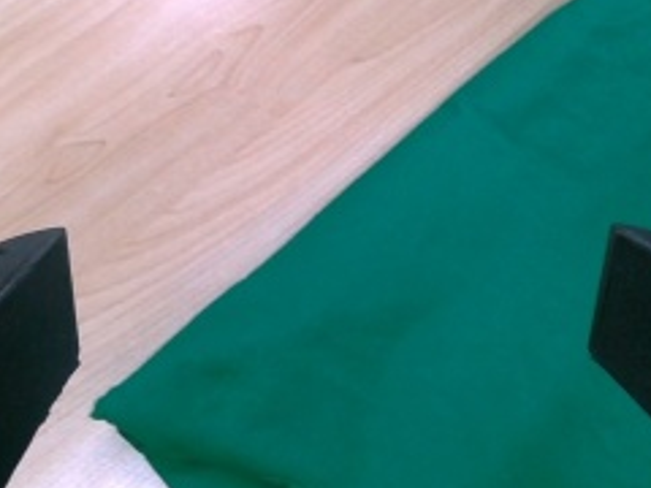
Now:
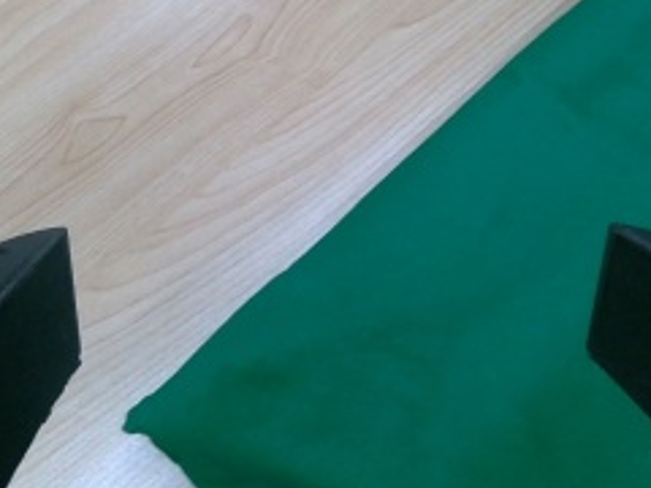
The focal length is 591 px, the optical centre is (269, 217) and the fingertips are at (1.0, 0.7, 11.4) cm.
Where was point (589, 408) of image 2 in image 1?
[516, 403]
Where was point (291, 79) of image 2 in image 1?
[256, 109]
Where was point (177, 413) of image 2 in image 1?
[140, 403]
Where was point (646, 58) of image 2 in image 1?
[574, 92]
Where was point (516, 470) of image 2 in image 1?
[447, 458]
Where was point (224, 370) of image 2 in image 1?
[183, 365]
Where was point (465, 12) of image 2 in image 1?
[415, 49]
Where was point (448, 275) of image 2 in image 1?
[391, 282]
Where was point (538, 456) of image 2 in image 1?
[467, 446]
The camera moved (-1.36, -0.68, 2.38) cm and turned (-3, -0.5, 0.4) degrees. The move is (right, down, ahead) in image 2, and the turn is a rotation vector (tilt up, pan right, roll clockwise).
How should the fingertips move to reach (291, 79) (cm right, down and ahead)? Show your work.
Match in image 1: (256, 109)
Lens distortion: small
Without the rotation = (256, 109) rotated by (3, 0.5, -0.4) degrees = (260, 77)
Shift in x = 260 - 291 = -31 px
Pixels from centre = 260 - 269 = -9 px
Depth = (focal length * move right - pixels from centre * move ahead) / shift = (591 * (-1.36) - (-9) * 2.38) / (-31) = (-803.76 - (-21.42)) / (-31) = -782.34 / (-31) = 25.2 cm
Right of the camera = (x - centre x) * depth / focal length = (291 - 269) * 25.2 / 591 = 0.9 cm
Down from the camera = (y - centre y) * depth / focal length = (79 - 217) * 25.2 / 591 = -5.9 cm
From the fingertips = (right, down, depth) - fingertips = (0.9, -5.9, 25.2) - (1.0, 0.7, 11.4) = (-0.1, -6.6, 13.8) cm
Between the fingers? no
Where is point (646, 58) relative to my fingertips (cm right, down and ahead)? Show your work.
Match in image 1: (574, 92)
Lens distortion: small
Without the rotation = (574, 92) rotated by (3, 0.5, -0.4) degrees = (583, 56)
Shift in x = 583 - 646 = -63 px
Pixels from centre = 583 - 269 = 314 px
Depth = (focal length * move right - pixels from centre * move ahead) / shift = (591 * (-1.36) - 314 * 2.38) / (-63) = (-803.76 - 747.32) / (-63) = -1551.08 / (-63) = 24.6 cm
Right of the camera: about 15.9 cm
Down from the camera: about -6.7 cm
From the fingertips = (right, down, depth) - fingertips = (15.9, -6.7, 24.6) - (1.0, 0.7, 11.4) = (14.9, -7.4, 13.2) cm
Between the fingers? no
